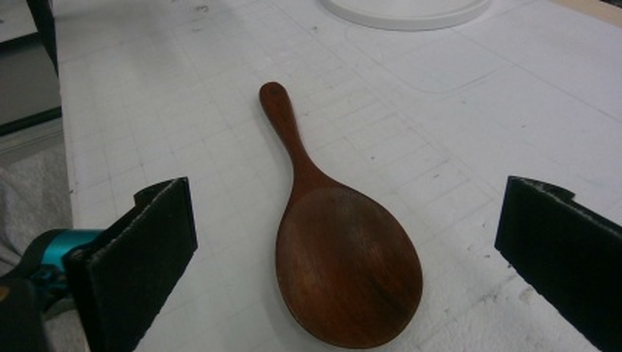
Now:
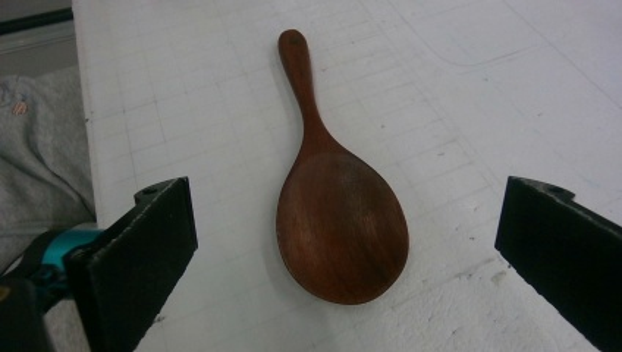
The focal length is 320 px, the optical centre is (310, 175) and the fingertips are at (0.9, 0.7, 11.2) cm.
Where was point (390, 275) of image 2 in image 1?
[408, 308]
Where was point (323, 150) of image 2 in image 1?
[316, 187]
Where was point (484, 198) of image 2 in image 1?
[490, 213]
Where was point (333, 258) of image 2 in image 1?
[343, 298]
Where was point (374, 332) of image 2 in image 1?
out of view
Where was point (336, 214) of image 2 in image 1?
[339, 250]
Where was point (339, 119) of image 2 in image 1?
[328, 157]
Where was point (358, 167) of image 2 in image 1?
[355, 199]
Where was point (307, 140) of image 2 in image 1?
[298, 179]
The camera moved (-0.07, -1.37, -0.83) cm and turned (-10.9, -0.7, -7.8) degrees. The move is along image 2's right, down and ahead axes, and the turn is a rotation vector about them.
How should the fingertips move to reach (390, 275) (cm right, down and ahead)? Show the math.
Match in image 1: (408, 308)
Lens distortion: small
Without the rotation = (408, 308) rotated by (10.9, 0.7, 7.8) degrees = (392, 253)
Shift in y = 253 - 275 = -22 px
Pixels from centre = 253 - 175 = 78 px
Depth = (focal length * move down - pixels from centre * move ahead) / shift = (320 * (-1.37) - 78 * (-0.83)) / (-22) = (-438.4 - (-64.74)) / (-22) = -373.66 / (-22) = 17.0 cm
Right of the camera = (x - centre x) * depth / focal length = (390 - 310) * 17.0 / 320 = 4.2 cm
Down from the camera = (y - centre y) * depth / focal length = (275 - 175) * 17.0 / 320 = 5.3 cm
Offset = (right, down, depth) - fingertips = (4.2, 5.3, 17.0) - (0.9, 0.7, 11.2) = (3.3, 4.6, 5.8) cm
Between the fingers? no
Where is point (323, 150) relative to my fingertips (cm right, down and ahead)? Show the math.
Match in image 1: (316, 187)
Lens distortion: small
Without the rotation = (316, 187) rotated by (10.9, 0.7, 7.8) degrees = (322, 127)
Shift in y = 127 - 150 = -23 px
Pixels from centre = 127 - 175 = -48 px
Depth = (focal length * move down - pixels from centre * move ahead) / shift = (320 * (-1.37) - (-48) * (-0.83)) / (-23) = (-438.4 - 39.84) / (-23) = -478.24 / (-23) = 20.8 cm
Right of the camera = (x - centre x) * depth / focal length = (323 - 310) * 20.8 / 320 = 0.8 cm
Down from the camera = (y - centre y) * depth / focal length = (150 - 175) * 20.8 / 320 = -1.6 cm
Offset = (right, down, depth) - fingertips = (0.8, -1.6, 20.8) - (0.9, 0.7, 11.2) = (-0.1, -2.3, 9.6) cm
Between the fingers? no
